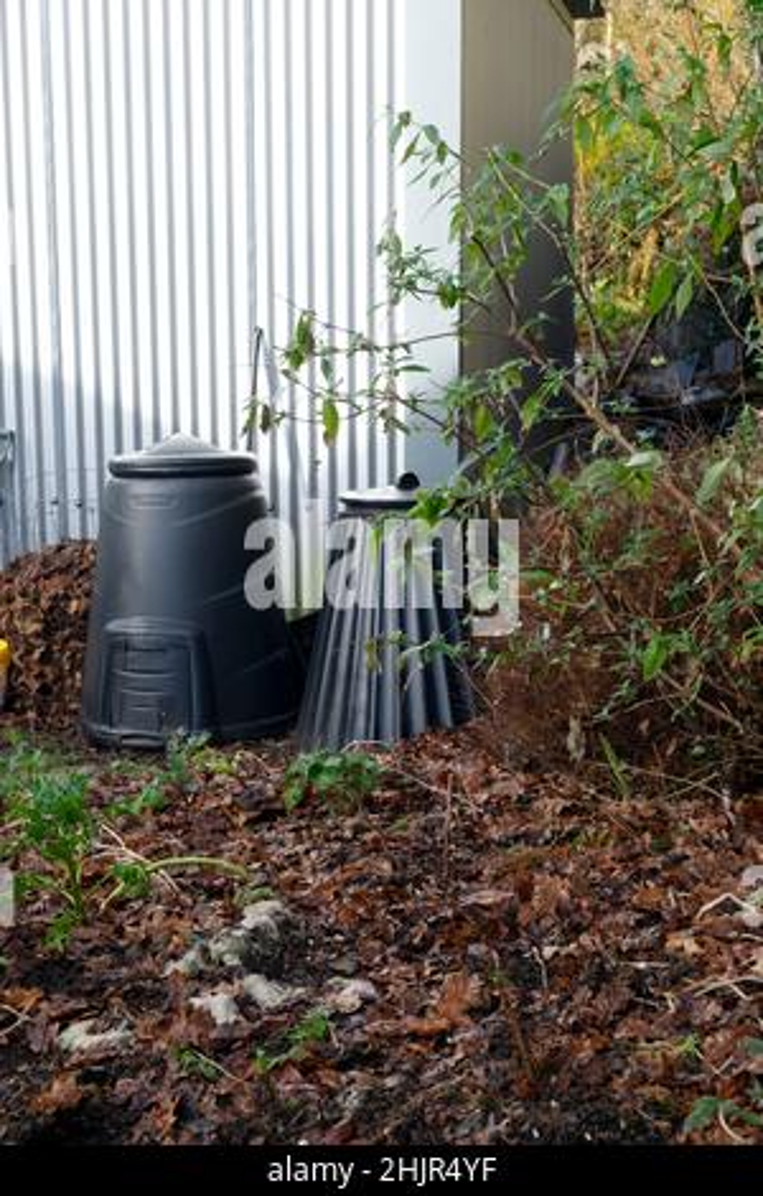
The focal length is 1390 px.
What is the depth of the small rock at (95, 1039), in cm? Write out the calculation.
Edge pixels: (57, 1041), (131, 1031)
Physical size ≈ 11.0 cm
Apparent size = √((131 - 57)² + (1041 - 1031)²) = 75 px
Depth = focal length · physical size / apparent size = 1390 · 11.0 / 75 = 203.9 cm
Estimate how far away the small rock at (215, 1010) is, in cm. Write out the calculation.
Edge pixels: (193, 1007), (238, 1007)
Physical size ≈ 6.9 cm
Apparent size = 238 - 193 = 45 px
Depth = focal length · physical size / apparent size = 1390 · 6.9 / 45 = 213.1 cm
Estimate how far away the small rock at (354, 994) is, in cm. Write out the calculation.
Edge pixels: (325, 997), (377, 997)
Physical size ≈ 8.3 cm
Apparent size = 377 - 325 = 52 px
Depth = focal length · physical size / apparent size = 1390 · 8.3 / 52 = 221.9 cm
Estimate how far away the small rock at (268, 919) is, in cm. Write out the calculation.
Edge pixels: (241, 918), (289, 918)
Physical size ≈ 8.5 cm
Apparent size = 289 - 241 = 48 px
Depth = focal length · physical size / apparent size = 1390 · 8.5 / 48 = 246.1 cm
